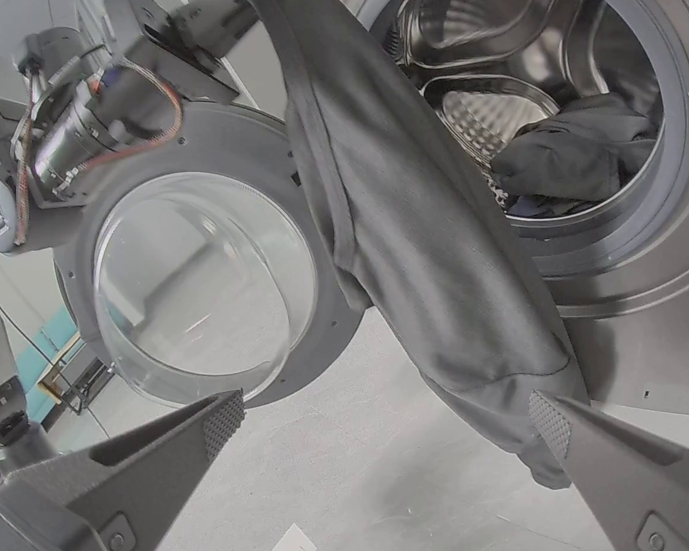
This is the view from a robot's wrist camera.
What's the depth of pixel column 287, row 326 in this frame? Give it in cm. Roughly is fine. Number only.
44
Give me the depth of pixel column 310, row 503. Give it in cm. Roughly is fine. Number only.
57
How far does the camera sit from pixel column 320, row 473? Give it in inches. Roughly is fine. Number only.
24
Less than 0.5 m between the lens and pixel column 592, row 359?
Yep
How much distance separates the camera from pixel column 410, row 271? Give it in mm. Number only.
191
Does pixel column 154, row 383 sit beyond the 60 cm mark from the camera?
Nope
